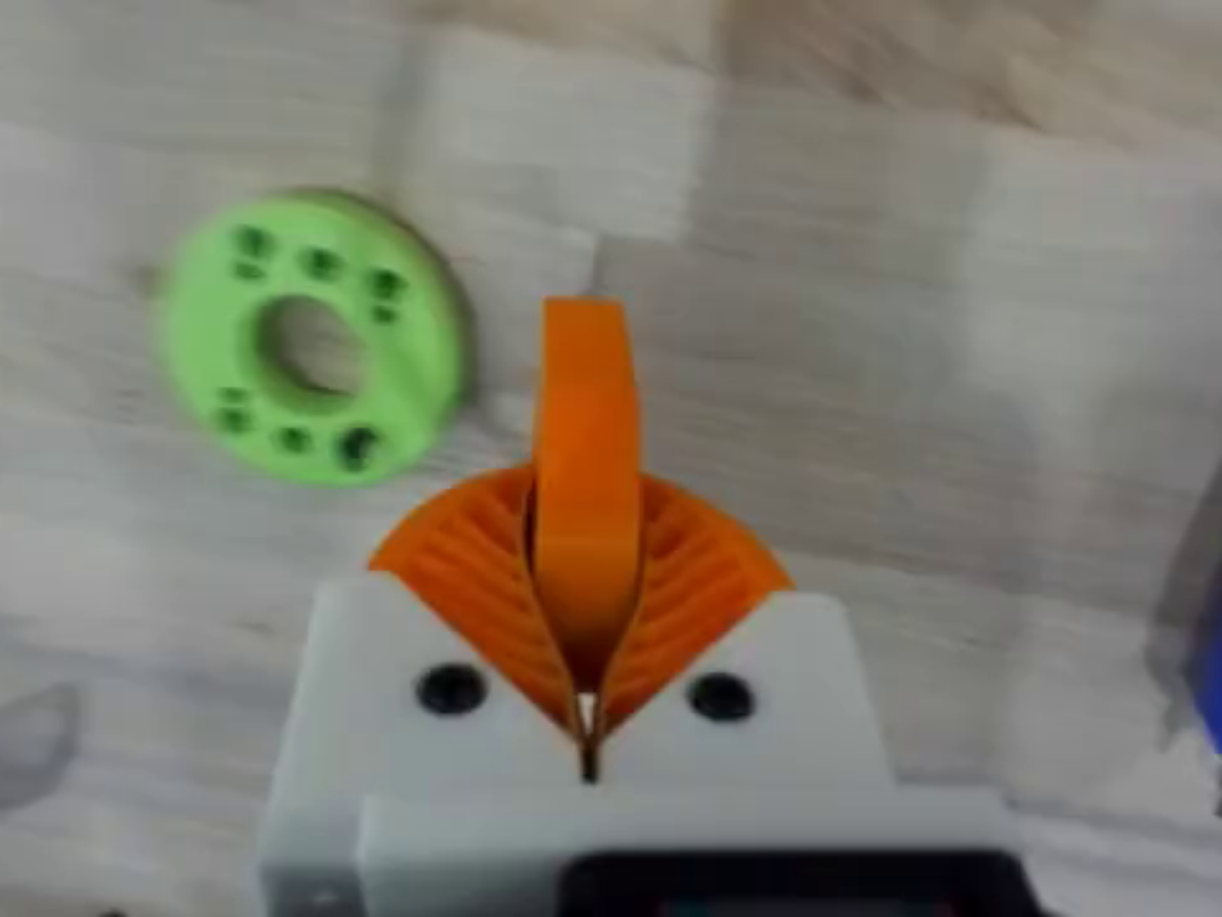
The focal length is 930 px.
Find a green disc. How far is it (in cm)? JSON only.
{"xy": [306, 243], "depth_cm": 25.9}
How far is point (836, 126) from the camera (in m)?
0.25
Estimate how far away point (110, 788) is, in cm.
38.7
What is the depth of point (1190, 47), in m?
0.24
